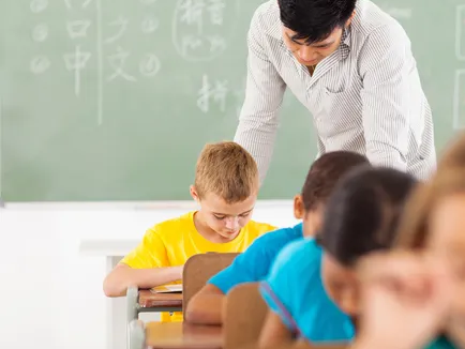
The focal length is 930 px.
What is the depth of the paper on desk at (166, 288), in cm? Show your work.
Opposite edges: (151, 290), (182, 287)
Real span ≈ 10.6 cm
Span in the image = √((182 - 151)² + (290 - 287)²) = 31 px
Depth = focal length · real span / span in the image = 930 · 10.6 / 31 = 318.0 cm
